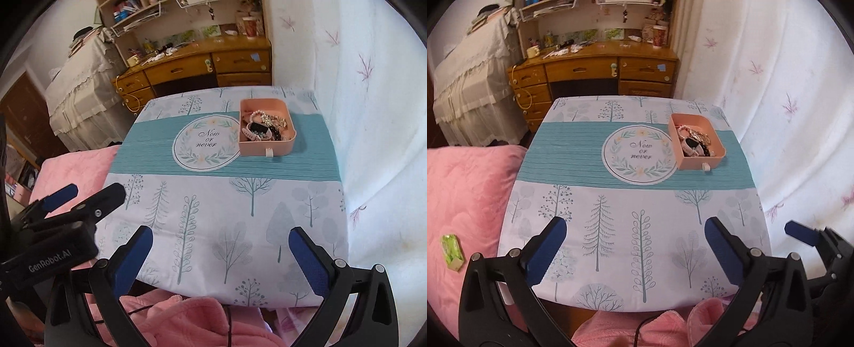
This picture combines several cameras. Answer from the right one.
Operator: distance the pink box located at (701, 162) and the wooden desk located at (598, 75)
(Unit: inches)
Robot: 35.0 inches
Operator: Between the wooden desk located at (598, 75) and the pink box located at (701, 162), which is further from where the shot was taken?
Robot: the wooden desk
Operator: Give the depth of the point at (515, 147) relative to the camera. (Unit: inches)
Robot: 23.3 inches
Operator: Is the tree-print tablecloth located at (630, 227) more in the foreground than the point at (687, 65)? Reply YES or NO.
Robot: YES
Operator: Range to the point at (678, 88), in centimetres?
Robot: 85.7 centimetres
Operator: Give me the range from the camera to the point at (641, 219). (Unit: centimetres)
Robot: 32.5 centimetres
